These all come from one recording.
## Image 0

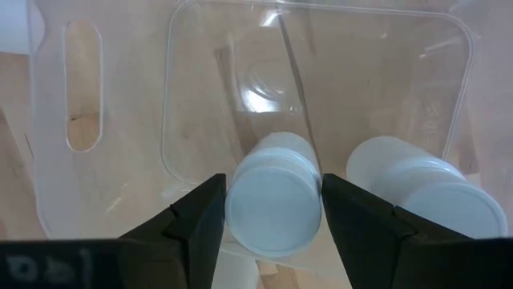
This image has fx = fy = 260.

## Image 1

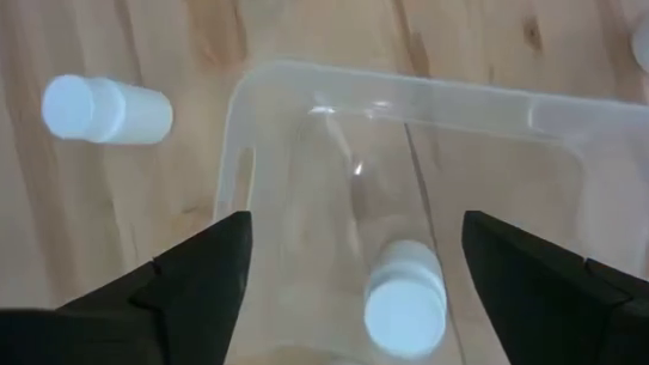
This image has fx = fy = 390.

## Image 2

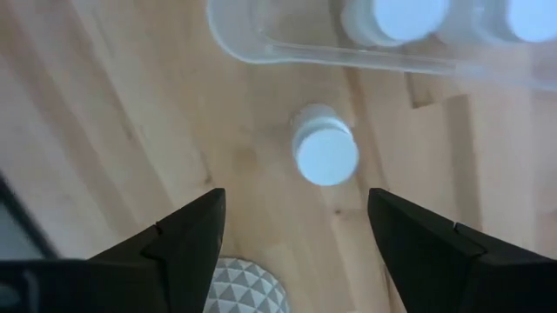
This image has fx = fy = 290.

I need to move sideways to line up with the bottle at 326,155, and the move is 21 millimeters to the right.
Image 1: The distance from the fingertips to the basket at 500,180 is 157 millimeters.
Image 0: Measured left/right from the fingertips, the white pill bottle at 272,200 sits 4 millimeters to the left.
